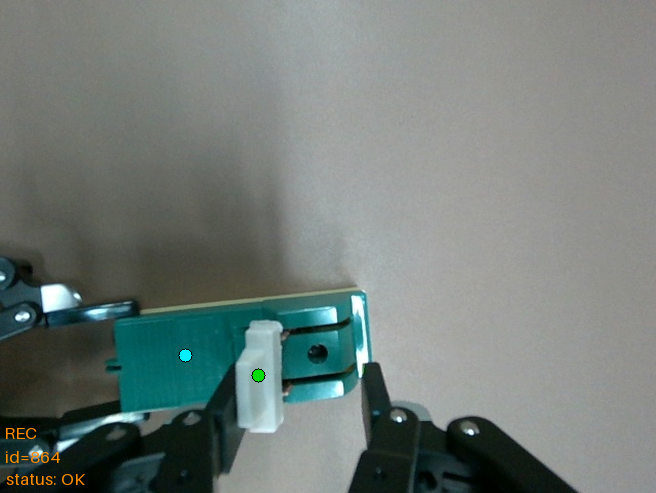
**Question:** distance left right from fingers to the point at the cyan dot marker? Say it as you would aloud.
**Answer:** left six centimetres

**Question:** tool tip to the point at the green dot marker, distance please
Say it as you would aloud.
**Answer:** three centimetres

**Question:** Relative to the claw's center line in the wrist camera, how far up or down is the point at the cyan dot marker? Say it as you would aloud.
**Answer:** up one centimetre

